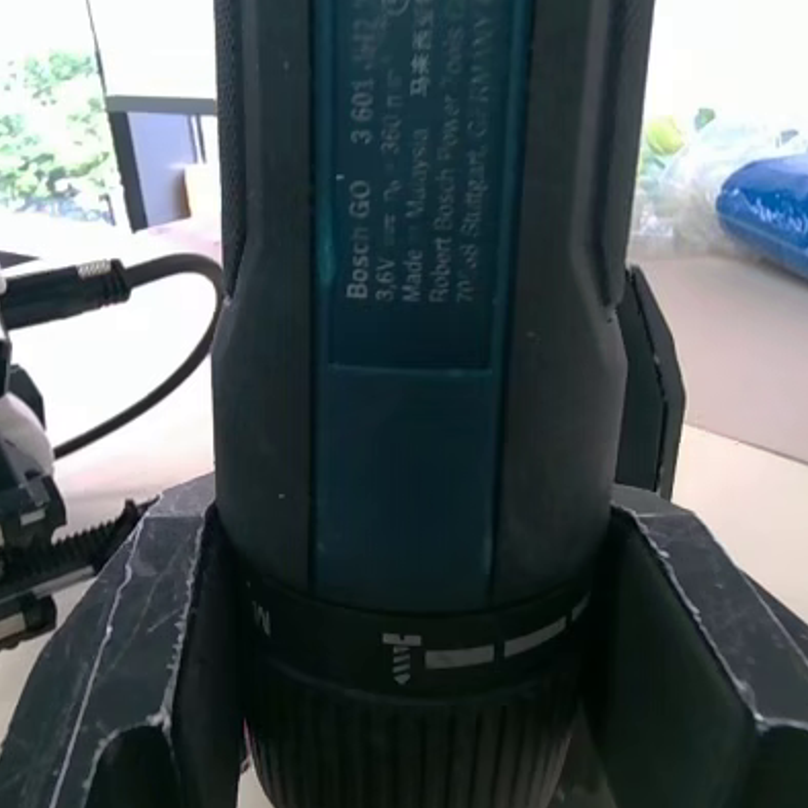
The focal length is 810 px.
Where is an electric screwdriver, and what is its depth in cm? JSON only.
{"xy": [433, 76], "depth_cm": 5.9}
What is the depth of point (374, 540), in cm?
6.7
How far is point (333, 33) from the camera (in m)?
0.059
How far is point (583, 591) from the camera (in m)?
0.074
